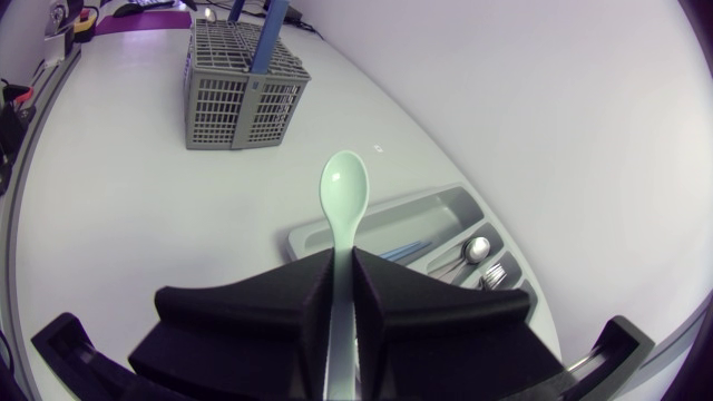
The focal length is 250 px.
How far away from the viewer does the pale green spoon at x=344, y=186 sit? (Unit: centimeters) About 12.0 centimeters.
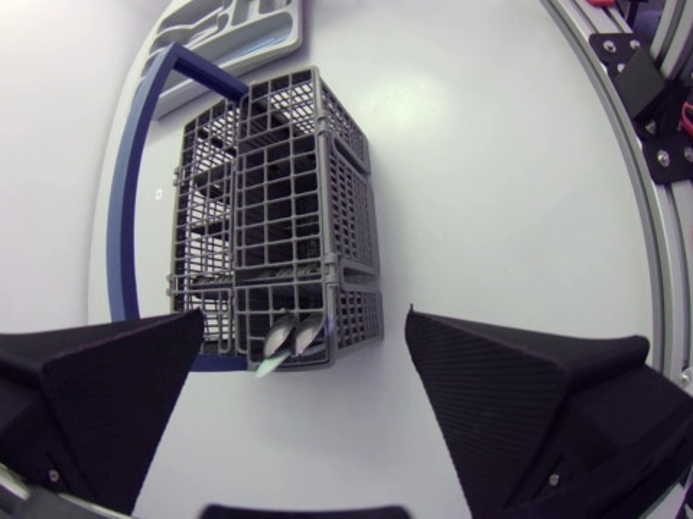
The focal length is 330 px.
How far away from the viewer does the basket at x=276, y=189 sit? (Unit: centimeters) About 22.2 centimeters.
